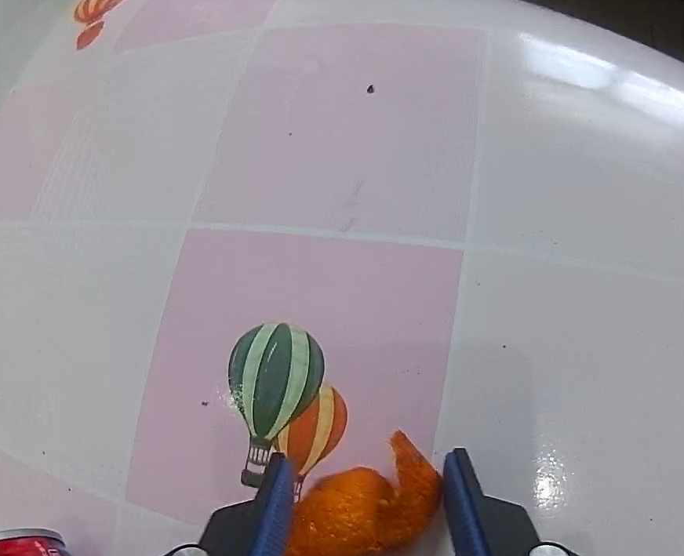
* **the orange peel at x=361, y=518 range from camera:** 0.10 m
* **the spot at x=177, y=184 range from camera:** 0.16 m
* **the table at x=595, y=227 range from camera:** 0.12 m
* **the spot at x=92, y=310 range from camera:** 0.15 m
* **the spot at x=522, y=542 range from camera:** 0.07 m
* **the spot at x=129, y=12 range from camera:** 0.23 m
